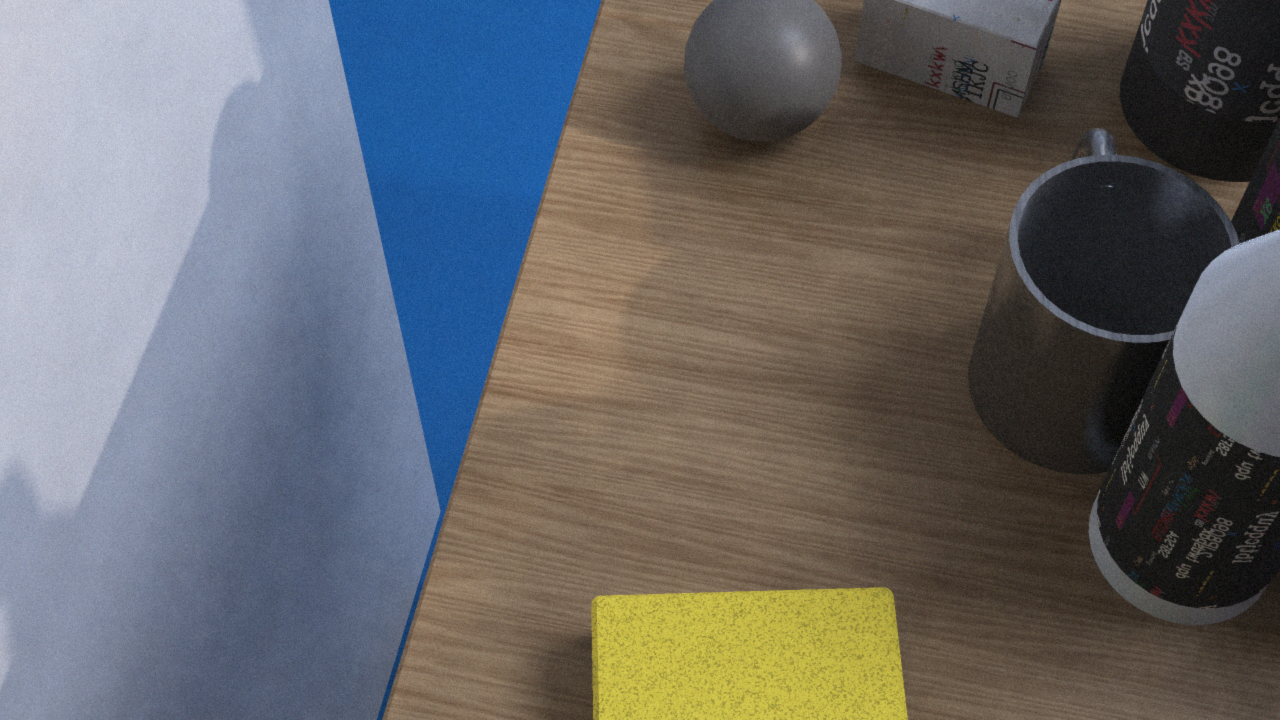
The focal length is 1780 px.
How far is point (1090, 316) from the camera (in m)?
0.720
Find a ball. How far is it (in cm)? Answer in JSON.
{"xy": [762, 66], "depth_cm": 72.0}
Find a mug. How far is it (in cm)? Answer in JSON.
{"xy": [1104, 275], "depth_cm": 70.5}
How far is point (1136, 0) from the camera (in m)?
0.816
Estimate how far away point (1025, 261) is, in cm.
68.8
